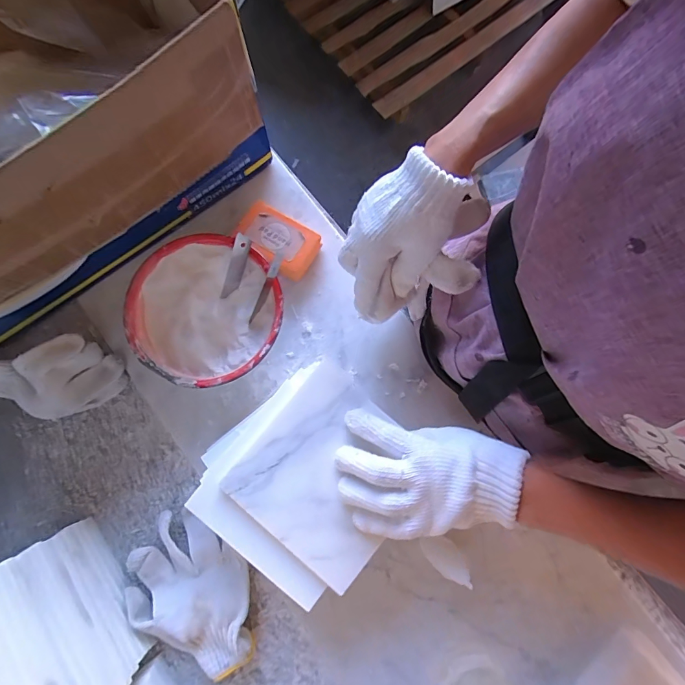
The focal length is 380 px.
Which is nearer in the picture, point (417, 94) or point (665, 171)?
point (665, 171)

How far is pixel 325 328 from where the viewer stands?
1.517 ft

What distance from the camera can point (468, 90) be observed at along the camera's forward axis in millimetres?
1238

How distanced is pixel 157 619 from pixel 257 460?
0.675 feet

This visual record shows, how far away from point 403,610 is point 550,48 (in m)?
0.540

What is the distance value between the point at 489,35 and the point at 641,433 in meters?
1.511

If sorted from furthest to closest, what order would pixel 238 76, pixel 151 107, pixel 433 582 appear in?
pixel 433 582 > pixel 238 76 > pixel 151 107

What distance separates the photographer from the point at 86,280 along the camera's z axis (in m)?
0.441

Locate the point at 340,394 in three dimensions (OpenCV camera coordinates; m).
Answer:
(-0.002, 0.051, 0.371)

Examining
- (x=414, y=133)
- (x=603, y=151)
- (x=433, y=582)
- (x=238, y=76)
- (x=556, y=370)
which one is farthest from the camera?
(x=414, y=133)

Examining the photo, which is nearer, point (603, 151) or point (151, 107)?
point (603, 151)

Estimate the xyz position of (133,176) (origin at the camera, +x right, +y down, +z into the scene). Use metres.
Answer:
(-0.193, -0.154, 0.351)

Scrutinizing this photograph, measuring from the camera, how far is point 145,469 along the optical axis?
17.33 inches

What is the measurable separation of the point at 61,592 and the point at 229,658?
174 millimetres

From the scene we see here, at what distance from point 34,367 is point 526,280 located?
462 millimetres

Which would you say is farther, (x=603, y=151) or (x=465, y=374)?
(x=465, y=374)

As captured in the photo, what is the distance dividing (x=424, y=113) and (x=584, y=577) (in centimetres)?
127.1

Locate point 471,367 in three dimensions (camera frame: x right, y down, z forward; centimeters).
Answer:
(11.7, 2.3, 34.5)

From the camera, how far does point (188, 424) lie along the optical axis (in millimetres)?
442

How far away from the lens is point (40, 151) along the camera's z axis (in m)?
0.277

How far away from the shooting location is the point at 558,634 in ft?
1.332

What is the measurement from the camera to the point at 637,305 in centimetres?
17.2

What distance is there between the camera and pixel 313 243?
448 millimetres
